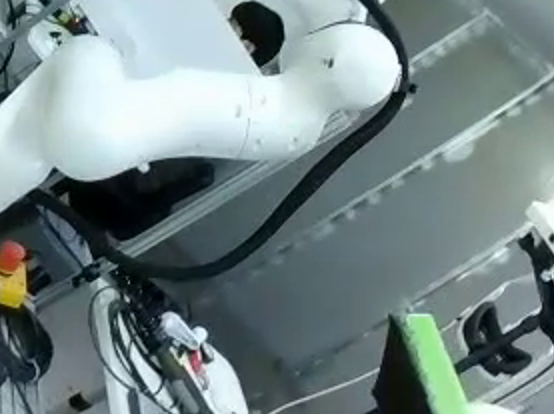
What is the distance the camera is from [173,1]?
202.4 centimetres

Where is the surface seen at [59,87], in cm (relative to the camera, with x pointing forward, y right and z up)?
(80.8, -25.2, 13.9)

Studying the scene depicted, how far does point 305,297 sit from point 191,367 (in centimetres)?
191.9

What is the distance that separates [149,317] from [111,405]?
27.8cm

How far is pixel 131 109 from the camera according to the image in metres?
0.790

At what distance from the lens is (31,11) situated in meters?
1.940

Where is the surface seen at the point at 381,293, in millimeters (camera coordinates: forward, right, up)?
(3131, 457, -375)

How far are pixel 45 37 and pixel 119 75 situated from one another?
3.815ft

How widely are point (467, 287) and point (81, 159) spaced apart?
246.0cm

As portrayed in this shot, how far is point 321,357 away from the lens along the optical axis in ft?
10.114

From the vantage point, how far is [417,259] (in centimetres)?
315.3

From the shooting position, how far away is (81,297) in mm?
1211

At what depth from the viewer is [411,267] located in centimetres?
314.1

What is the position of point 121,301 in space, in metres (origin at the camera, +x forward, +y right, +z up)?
(1.245, -0.270, -0.167)

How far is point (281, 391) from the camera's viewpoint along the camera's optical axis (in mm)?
3074

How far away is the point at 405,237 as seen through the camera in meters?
3.225

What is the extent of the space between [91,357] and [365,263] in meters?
2.220
